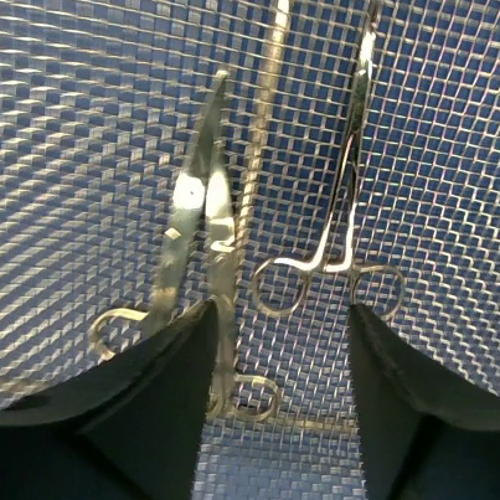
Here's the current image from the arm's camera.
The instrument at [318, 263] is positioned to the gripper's right.
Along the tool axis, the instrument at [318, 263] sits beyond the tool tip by 47 mm.
